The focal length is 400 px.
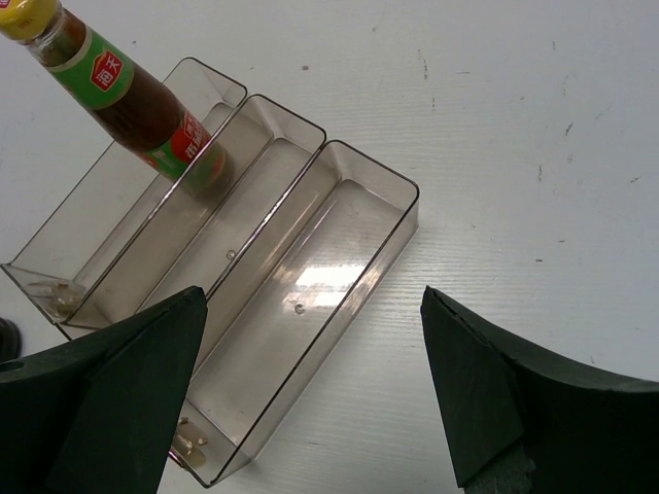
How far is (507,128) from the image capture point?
0.32 m

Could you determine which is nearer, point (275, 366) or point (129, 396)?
point (129, 396)

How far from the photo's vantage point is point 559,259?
0.945 ft

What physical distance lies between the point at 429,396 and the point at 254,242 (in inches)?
6.42

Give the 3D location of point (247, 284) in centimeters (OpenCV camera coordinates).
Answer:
(-6.6, 2.5, 32.3)

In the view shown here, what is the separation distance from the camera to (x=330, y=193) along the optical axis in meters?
0.34

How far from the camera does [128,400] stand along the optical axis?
0.09 m

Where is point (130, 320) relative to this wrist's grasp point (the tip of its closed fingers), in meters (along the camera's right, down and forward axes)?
(-0.047, 0.002, -0.042)

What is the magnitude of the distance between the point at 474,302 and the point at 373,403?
10.4 centimetres

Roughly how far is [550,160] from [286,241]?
0.711 feet

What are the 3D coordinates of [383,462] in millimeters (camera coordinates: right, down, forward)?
(37, 144, 276)

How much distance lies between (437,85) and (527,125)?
8.2 cm

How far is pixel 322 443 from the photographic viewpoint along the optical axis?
11.34 inches

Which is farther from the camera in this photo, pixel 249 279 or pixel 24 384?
pixel 249 279

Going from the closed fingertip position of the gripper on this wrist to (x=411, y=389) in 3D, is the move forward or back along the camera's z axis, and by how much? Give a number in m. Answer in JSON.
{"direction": "forward", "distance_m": 0.136}

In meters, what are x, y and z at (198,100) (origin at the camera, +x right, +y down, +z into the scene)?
(-0.122, -0.141, 0.371)

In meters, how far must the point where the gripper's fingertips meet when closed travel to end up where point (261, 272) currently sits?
0.18

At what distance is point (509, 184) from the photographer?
1.018 feet

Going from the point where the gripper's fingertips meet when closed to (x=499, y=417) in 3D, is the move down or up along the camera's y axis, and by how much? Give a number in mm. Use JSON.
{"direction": "down", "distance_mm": 18}

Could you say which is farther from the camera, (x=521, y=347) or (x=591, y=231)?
(x=591, y=231)

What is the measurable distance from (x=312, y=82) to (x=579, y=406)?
1.209 ft

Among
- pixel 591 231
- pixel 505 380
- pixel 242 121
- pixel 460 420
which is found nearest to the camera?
pixel 505 380

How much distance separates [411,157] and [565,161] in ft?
0.38

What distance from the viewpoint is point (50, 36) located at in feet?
0.67

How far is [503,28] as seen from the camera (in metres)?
0.35

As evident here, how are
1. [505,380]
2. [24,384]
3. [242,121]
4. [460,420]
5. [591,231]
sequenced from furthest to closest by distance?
[242,121] → [591,231] → [460,420] → [505,380] → [24,384]

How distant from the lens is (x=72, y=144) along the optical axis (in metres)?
0.42
